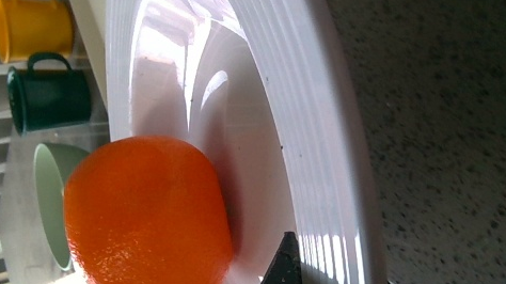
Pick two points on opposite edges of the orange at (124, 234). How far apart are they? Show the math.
Real span: about 5.2 cm
Edge pixels: (69, 247), (225, 212)
Apparent span = sqrt((225 - 69)^2 + (247 - 212)^2) = 160 px
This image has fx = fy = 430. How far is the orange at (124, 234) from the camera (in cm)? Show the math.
Distance from the camera = focal length * real span / apparent span = 430 * 5.2 / 160 = 14.0 cm
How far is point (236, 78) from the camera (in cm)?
15.0
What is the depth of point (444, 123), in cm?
15.9
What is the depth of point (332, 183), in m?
0.062
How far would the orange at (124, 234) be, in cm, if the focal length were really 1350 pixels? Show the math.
Distance from the camera = focal length * real span / apparent span = 1350 * 5.2 / 160 = 43.9 cm
